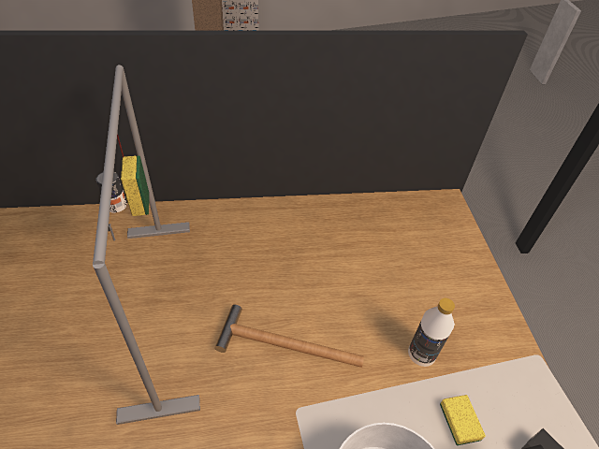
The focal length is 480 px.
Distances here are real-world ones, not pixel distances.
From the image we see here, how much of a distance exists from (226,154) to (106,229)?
64.7 cm

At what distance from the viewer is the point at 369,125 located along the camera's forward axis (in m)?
1.237

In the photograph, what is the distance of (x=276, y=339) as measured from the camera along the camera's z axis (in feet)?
3.429

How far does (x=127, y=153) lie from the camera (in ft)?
3.980

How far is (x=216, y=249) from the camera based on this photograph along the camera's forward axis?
4.068 feet

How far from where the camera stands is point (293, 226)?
1308mm

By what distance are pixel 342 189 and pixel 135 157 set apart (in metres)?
0.683

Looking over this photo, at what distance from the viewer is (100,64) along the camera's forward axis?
103.1 cm

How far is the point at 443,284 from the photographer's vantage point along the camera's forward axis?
3.942ft

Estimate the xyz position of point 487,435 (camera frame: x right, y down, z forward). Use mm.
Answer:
(376, 423, 952)

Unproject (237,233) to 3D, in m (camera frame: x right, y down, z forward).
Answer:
(-0.168, 0.024, 1.281)

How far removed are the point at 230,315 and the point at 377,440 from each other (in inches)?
15.98

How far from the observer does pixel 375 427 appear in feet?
2.791

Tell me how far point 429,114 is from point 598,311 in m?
1.645

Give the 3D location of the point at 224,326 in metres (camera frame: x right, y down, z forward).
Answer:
(-0.168, 0.228, 1.059)

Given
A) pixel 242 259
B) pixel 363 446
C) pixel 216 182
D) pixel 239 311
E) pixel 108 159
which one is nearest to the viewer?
pixel 108 159

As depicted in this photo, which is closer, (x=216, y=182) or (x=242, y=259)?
(x=242, y=259)

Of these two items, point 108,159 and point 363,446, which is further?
point 363,446

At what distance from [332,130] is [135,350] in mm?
740

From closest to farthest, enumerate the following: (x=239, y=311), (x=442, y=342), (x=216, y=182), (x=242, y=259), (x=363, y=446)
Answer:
(x=363, y=446) → (x=442, y=342) → (x=239, y=311) → (x=242, y=259) → (x=216, y=182)

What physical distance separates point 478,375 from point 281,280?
19.65 inches

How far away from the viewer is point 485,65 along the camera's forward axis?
114.6 cm

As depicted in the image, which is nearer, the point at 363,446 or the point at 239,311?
the point at 363,446
